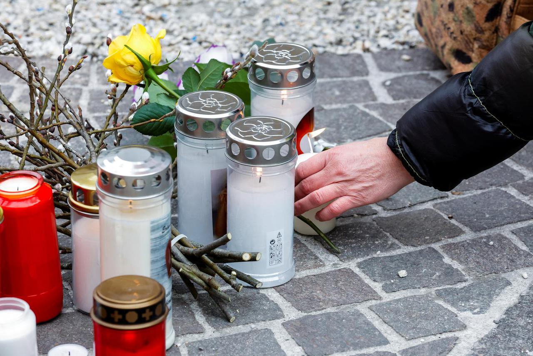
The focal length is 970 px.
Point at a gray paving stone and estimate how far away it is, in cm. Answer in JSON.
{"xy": [416, 268], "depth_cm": 115.8}
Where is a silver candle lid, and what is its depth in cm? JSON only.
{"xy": [134, 172], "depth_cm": 90.9}
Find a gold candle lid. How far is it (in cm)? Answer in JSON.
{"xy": [129, 302], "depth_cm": 85.9}
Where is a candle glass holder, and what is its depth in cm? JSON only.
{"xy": [136, 216], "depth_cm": 92.3}
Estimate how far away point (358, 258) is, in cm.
118.0
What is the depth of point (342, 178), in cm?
116.1
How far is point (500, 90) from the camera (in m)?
1.089
